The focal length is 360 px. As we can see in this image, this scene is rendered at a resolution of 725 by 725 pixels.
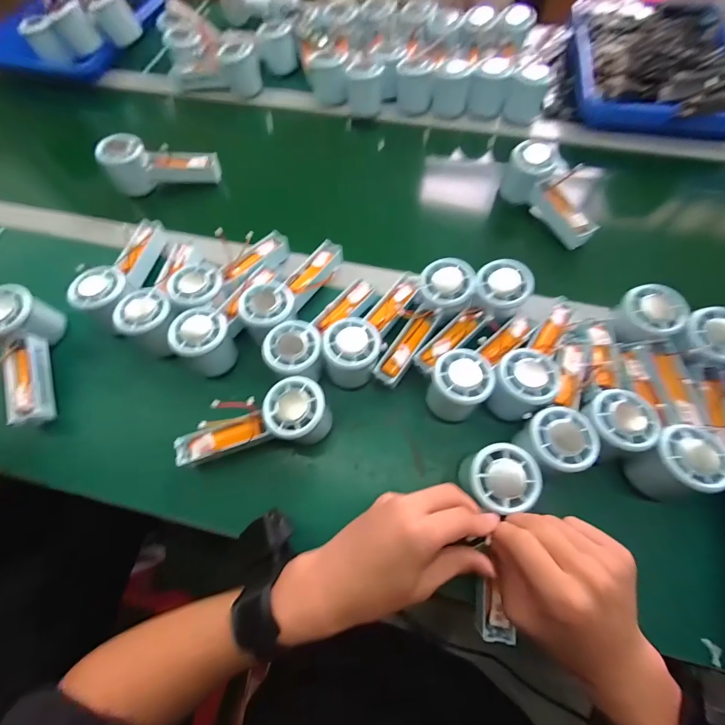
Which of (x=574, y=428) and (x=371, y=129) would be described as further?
(x=371, y=129)

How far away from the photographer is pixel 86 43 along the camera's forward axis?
2.161ft

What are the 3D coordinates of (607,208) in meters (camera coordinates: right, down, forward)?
(1.028, -0.648, 1.498)

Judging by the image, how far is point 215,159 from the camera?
53.6 cm

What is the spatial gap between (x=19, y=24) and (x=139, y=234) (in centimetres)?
53.2

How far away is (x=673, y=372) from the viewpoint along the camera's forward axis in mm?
355

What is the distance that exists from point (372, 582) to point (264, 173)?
2.194 ft

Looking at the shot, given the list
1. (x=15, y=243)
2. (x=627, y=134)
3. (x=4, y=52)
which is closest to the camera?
(x=15, y=243)

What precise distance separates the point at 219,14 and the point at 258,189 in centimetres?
39.6

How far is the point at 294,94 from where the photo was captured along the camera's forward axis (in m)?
0.628

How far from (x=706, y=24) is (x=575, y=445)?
835mm

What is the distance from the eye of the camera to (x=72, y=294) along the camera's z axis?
391 mm

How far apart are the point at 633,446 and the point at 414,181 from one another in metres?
0.549

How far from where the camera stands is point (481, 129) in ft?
2.018

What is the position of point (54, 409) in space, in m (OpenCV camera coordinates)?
(-0.338, 0.052, 0.393)

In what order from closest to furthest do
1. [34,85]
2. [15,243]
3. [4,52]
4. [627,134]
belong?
1. [15,243]
2. [627,134]
3. [4,52]
4. [34,85]

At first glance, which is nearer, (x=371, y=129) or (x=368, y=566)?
(x=368, y=566)

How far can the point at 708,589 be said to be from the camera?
0.305 metres

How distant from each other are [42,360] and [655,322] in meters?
0.654

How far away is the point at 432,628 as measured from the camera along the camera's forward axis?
0.415 m

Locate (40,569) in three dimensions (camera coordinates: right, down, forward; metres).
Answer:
(-0.351, 0.226, 0.389)

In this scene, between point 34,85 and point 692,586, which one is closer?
point 692,586

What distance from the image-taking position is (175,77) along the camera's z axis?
2.042ft
